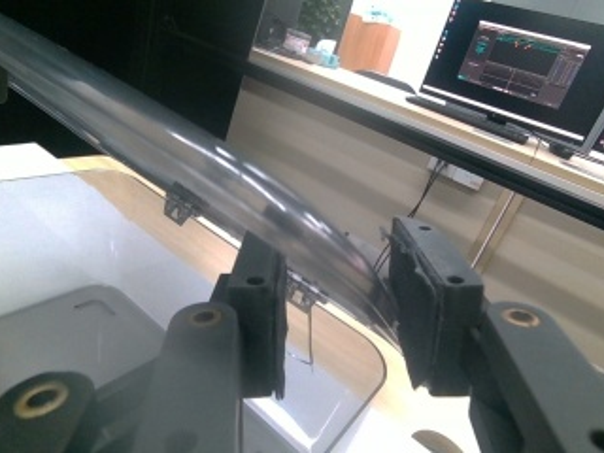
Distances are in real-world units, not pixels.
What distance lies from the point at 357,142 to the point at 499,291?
2.217 feet

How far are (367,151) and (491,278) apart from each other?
58.0 cm

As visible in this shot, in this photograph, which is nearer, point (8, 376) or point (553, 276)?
point (8, 376)

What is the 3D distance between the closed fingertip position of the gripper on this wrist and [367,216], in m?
1.38

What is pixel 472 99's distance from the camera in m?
1.51

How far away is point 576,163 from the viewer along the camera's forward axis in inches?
48.74

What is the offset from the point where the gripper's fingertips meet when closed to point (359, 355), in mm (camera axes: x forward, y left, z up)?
(87, -19, -55)

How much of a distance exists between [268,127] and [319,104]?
22.19 inches

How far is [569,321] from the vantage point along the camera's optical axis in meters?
1.22

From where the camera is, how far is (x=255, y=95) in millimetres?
1606

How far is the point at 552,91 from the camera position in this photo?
53.46 inches

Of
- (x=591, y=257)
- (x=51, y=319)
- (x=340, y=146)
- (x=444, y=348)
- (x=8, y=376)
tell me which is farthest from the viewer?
(x=340, y=146)

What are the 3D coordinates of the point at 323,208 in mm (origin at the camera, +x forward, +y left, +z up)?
(1569, -83, 69)

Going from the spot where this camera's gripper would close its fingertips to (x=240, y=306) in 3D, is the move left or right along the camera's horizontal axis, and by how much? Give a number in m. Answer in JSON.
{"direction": "left", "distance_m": 0.020}

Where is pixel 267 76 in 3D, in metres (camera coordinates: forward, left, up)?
(1.155, 0.098, 0.424)

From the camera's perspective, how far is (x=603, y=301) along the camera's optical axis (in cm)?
114.9

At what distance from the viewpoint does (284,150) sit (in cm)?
159.8

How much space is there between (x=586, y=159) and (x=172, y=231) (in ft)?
4.83

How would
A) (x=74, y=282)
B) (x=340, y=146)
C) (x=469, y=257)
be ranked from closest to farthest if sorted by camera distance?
1. (x=74, y=282)
2. (x=469, y=257)
3. (x=340, y=146)

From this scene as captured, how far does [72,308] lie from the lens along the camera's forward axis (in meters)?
0.29

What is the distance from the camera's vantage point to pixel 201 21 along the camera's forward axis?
125.0 centimetres

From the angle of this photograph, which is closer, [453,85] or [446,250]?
[446,250]

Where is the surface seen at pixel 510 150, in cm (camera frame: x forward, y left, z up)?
(115.9, -59.3, 21.8)

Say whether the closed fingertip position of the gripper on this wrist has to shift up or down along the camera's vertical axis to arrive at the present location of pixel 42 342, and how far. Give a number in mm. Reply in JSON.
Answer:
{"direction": "down", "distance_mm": 67}

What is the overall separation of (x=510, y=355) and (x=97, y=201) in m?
0.29

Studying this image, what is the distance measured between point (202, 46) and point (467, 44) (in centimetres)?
94.0

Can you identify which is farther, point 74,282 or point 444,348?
point 74,282
